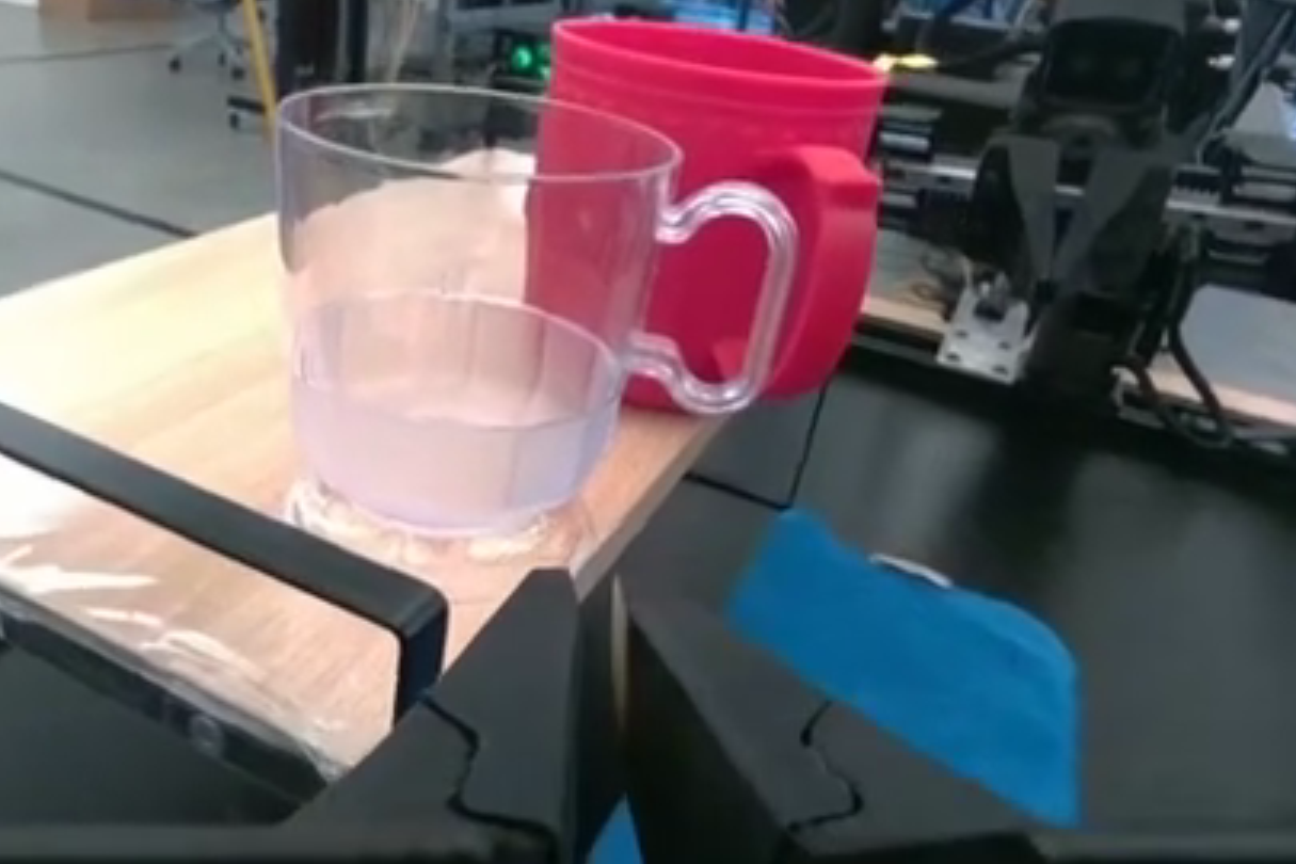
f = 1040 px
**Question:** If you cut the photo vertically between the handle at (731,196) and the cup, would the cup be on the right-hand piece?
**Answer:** no

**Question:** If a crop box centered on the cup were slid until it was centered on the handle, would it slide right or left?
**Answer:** right

